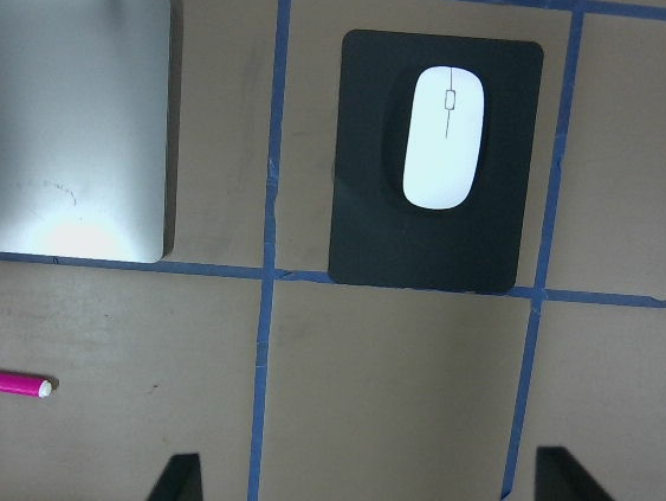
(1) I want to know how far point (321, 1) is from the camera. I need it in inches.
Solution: 17.3 in
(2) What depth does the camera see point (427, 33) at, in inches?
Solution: 17.6 in
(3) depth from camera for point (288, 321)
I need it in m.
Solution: 0.482 m
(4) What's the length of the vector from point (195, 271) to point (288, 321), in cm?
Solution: 9.1 cm
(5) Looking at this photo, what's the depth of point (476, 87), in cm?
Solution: 43.9 cm
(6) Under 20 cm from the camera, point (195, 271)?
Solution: no
